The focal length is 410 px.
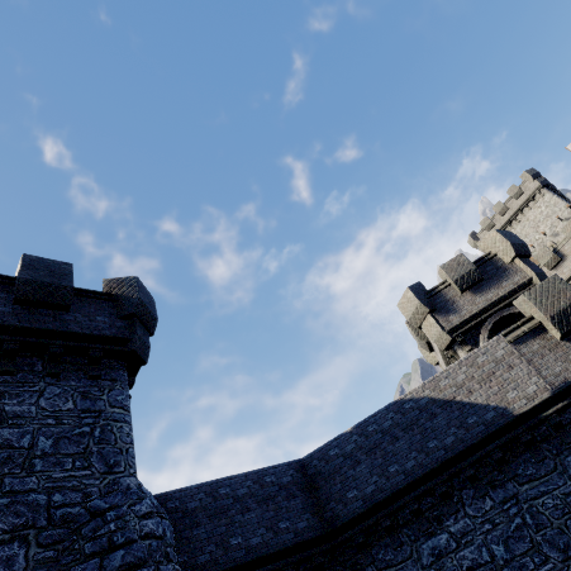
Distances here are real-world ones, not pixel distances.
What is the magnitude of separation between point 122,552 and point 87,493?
5.57 feet

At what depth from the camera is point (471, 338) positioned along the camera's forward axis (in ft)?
60.0

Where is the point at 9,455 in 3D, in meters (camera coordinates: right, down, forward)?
(-6.06, 3.82, 9.62)

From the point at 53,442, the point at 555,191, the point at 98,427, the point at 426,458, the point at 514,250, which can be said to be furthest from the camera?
the point at 555,191

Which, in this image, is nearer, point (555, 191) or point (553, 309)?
point (553, 309)

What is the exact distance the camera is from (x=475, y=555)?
10622 mm

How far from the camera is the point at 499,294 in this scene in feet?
60.1

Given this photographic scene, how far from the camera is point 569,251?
106 ft

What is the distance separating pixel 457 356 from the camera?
18530 mm

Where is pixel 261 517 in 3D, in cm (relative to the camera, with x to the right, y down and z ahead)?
(-67, 716, 1234)

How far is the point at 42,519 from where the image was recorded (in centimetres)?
890

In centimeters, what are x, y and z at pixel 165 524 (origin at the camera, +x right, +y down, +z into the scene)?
(-279, 572, 978)

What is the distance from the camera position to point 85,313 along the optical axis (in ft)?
43.6

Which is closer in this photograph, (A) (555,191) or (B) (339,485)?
(B) (339,485)

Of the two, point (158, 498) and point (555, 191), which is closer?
point (158, 498)

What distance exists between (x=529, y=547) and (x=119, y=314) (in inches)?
551

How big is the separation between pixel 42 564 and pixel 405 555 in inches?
365

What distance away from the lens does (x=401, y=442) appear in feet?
42.1

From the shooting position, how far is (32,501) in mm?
9084

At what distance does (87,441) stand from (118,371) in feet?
8.15

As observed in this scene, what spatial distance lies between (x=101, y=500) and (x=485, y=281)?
17696 millimetres

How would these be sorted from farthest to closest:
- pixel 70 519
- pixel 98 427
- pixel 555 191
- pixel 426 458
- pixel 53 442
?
1. pixel 555 191
2. pixel 426 458
3. pixel 98 427
4. pixel 53 442
5. pixel 70 519

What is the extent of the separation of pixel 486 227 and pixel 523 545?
158 feet
